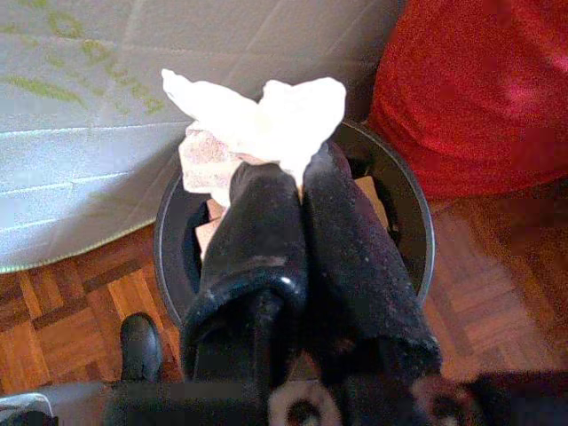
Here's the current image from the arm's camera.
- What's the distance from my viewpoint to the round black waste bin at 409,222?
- 41.2 cm.
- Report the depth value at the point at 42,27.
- 19.5 cm.
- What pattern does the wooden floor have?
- It has a parquet pattern made of small wooden strips set in different directions.
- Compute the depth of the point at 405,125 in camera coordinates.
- 37.1 cm.
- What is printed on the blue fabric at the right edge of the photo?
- The fabric at the right edge is red, not blue, and no print can be seen on it.
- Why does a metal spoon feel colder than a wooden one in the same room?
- Metal conducts heat away from your hand faster than wood does.
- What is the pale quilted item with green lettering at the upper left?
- Probably a mattress
